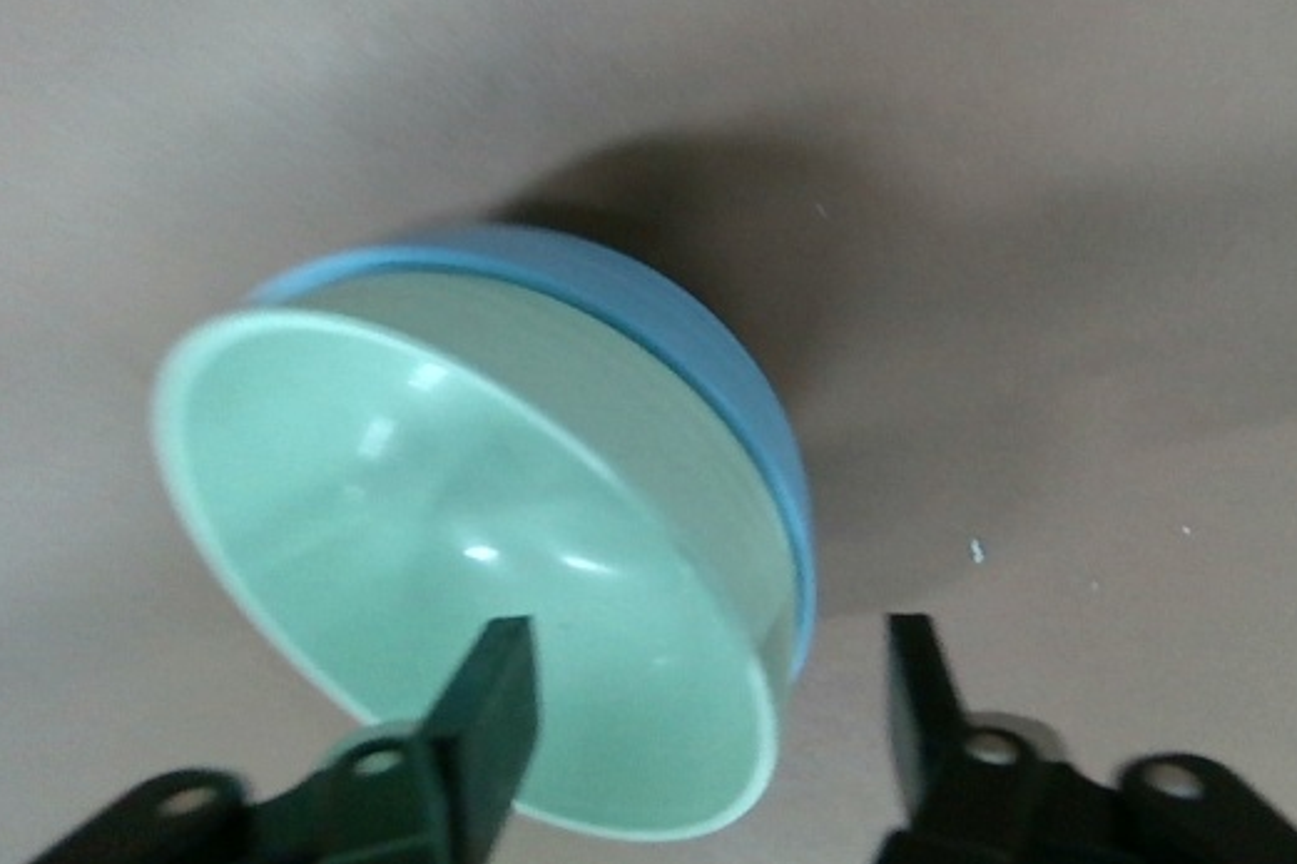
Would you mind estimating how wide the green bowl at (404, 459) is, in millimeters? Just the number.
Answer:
119
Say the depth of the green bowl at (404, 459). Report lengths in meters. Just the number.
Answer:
0.225
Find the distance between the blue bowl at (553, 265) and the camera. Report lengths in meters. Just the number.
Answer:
0.175
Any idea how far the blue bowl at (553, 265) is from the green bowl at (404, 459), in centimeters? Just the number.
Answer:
8.1
